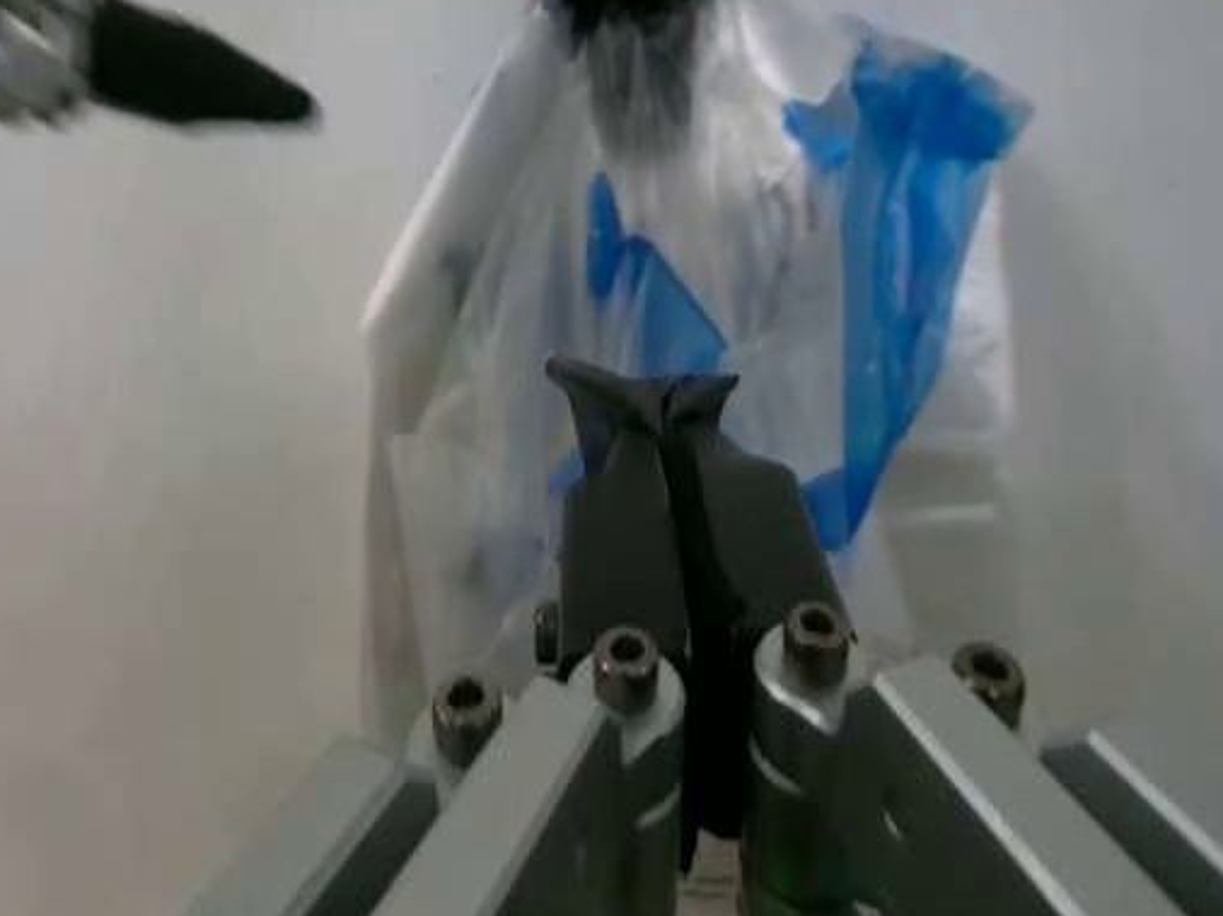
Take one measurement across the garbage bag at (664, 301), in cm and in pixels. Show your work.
Physical span ~ 26.9 cm
Edges: (374, 290), (1005, 315)
Span in the image = sqrt((1005 - 374)**2 + (315 - 290)**2) = 631 px
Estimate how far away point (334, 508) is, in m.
0.502
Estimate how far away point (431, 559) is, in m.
0.412
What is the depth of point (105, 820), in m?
0.597
